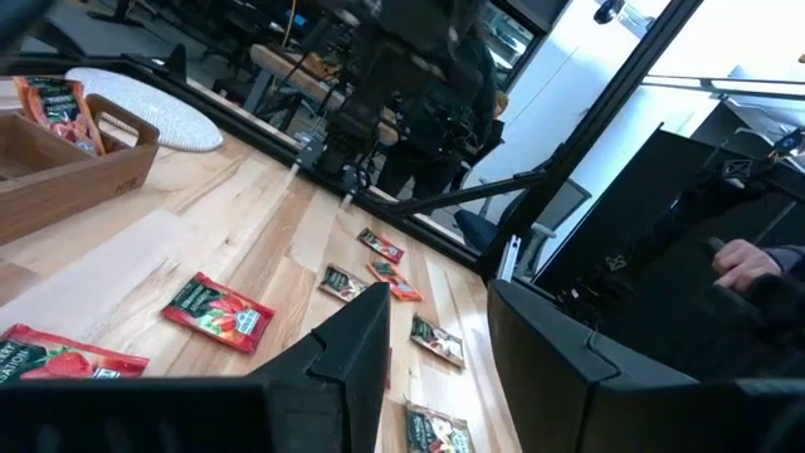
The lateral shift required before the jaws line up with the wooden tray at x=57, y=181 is 26 cm left.
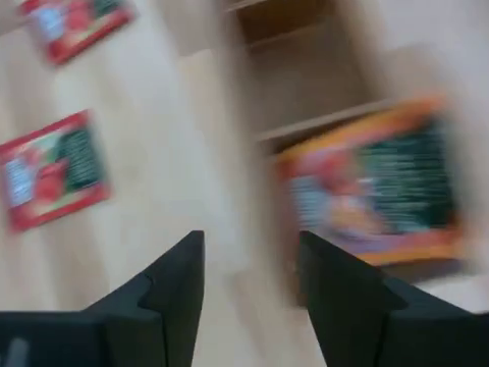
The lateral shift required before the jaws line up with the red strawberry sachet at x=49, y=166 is 13 cm left.
